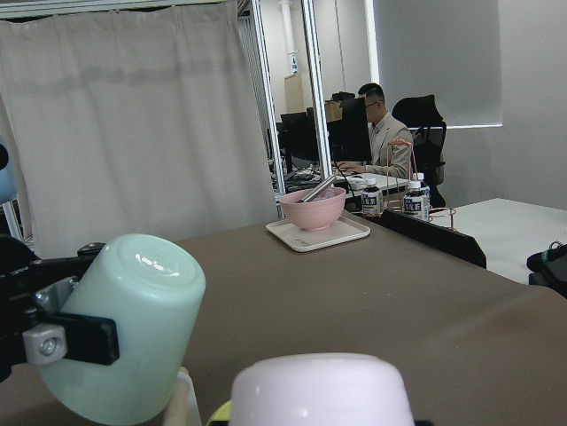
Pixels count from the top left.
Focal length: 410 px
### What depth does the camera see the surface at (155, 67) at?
5.9 ft.

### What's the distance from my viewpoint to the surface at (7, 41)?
5.3 ft.

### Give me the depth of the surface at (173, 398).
0.8 ft.

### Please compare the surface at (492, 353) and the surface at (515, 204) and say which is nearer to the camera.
The surface at (492, 353).

